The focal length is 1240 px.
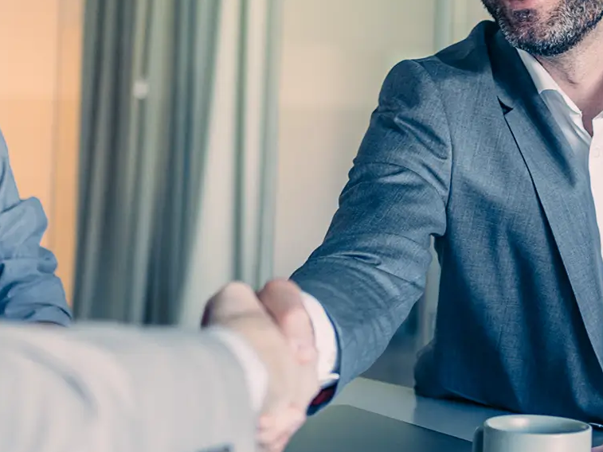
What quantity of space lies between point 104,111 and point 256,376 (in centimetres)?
393

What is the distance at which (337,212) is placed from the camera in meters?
1.77

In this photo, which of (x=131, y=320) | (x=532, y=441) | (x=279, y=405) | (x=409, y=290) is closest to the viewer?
(x=279, y=405)

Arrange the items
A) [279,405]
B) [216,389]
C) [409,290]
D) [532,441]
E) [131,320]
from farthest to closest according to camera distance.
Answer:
[131,320] > [409,290] > [532,441] > [279,405] > [216,389]

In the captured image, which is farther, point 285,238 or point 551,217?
point 285,238

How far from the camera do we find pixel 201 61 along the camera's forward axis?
4.46m

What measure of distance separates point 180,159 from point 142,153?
0.16m

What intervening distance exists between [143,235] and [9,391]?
398cm

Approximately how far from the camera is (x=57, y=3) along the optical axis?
479cm

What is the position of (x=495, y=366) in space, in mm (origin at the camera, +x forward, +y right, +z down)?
(1861, 289, 210)

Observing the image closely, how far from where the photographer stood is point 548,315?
1.80m

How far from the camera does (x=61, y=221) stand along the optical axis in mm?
4729

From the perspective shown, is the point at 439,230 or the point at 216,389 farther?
the point at 439,230

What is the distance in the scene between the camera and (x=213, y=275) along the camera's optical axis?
446 centimetres

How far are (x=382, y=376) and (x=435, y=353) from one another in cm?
309

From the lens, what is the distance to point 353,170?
6.04 feet

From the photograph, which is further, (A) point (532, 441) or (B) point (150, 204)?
(B) point (150, 204)

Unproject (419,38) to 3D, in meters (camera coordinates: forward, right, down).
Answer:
(4.78, 0.45, -0.73)

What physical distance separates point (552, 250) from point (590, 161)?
0.17 meters

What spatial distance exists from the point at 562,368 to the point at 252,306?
2.65 ft

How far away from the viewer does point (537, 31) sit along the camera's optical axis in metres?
1.86

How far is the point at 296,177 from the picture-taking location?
4952 mm

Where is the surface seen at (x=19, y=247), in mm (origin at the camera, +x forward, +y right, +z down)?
(2337, -503, 34)
